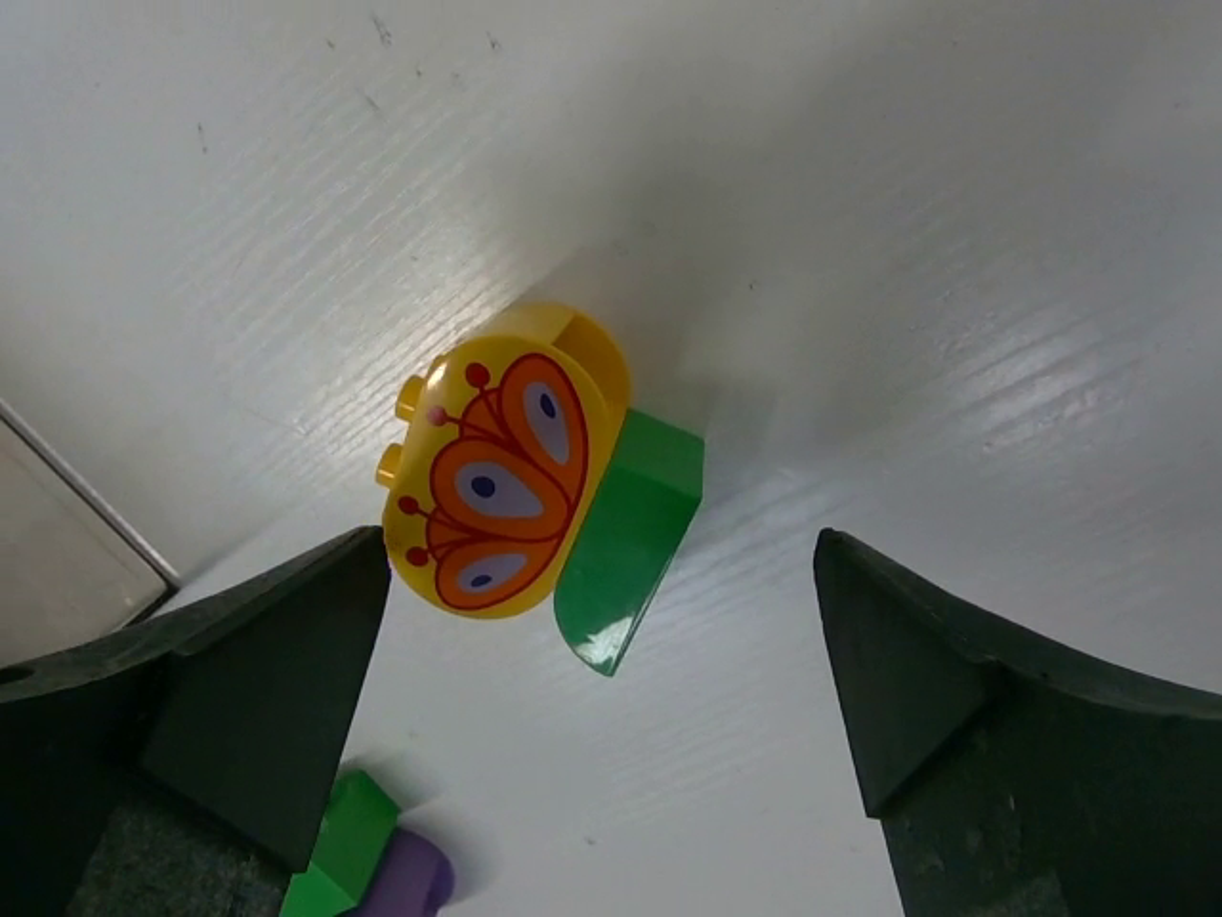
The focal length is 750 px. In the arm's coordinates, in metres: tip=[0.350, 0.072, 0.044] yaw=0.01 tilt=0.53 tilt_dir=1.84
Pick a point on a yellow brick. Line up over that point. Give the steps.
Yellow brick: pixel (499, 490)
Where the gripper would land: (598, 549)
Gap right in the image ~ -0.019 m
Gap up in the image ~ 0.013 m
Image right, in the arm's axes = (cos(yaw), sin(yaw)) = (cos(0.01), sin(0.01)) = (1.000, 0.010)
Image up, in the arm's axes = (-sin(yaw), cos(yaw)) = (-0.010, 1.000)
Move = gap right * image right + gap up * image up = -0.019 * (1.000, 0.010) + 0.013 * (-0.010, 1.000) = (-0.019, 0.013) m
New position = tip + move = (0.350, 0.072) + (-0.019, 0.013) = (0.331, 0.085) m
Distance to move = sqrt((-0.019)**2 + 0.013**2) = 0.023 m
Lined up before the move (within 0.02 m)? 0.023 >= 0.02, so no
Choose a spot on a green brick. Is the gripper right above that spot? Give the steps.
Green brick: pixel (629, 533)
Where the gripper would land: (598, 549)
Gap right in the image ~ 0.006 m
Gap up in the image ~ 0.005 m
Image right, in the arm's axes = (cos(yaw), sin(yaw)) = (cos(0.01), sin(0.01)) = (1.000, 0.010)
Image up, in the arm's axes = (-sin(yaw), cos(yaw)) = (-0.010, 1.000)
Move = gap right * image right + gap up * image up = 0.006 * (1.000, 0.010) + 0.005 * (-0.010, 1.000) = (0.006, 0.005) m
New position = tip + move = (0.350, 0.072) + (0.006, 0.005) = (0.356, 0.077) m
Distance to move = sqrt(0.006**2 + 0.005**2) = 0.008 m
Lined up (within 0.02 m)? 0.008 < 0.02, so yes
